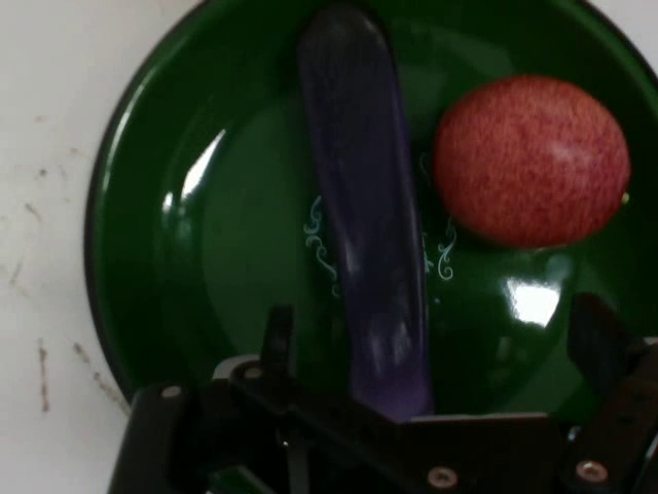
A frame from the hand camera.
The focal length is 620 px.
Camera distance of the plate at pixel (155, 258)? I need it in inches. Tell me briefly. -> Measured from the camera, the plate at pixel (155, 258) is 10.0 inches away.
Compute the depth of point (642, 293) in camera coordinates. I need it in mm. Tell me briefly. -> The camera is separated from point (642, 293) by 243 millimeters.
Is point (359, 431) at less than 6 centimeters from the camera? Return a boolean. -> false
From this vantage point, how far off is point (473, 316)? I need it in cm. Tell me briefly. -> In camera coordinates, point (473, 316) has a depth of 25.2 centimeters.
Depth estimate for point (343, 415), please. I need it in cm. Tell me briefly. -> Point (343, 415) lies at roughly 11.3 centimeters from the camera.
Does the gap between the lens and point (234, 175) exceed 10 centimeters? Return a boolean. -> true
